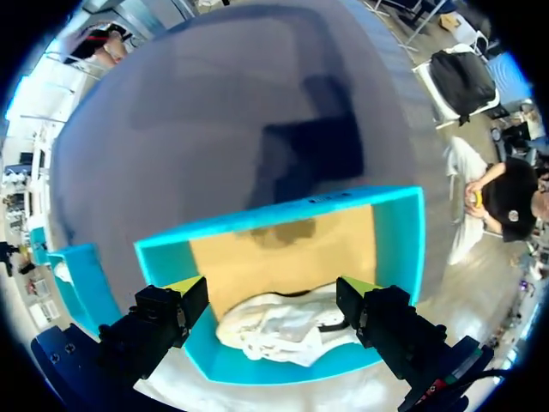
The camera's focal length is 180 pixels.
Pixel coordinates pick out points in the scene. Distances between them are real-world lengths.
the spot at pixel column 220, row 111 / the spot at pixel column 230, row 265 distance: 29.8 centimeters
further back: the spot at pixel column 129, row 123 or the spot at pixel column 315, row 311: the spot at pixel column 129, row 123
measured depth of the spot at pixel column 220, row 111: 30.3 centimeters
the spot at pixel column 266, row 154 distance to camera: 30.7 centimeters
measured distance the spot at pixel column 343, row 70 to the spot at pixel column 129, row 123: 52.5 centimeters
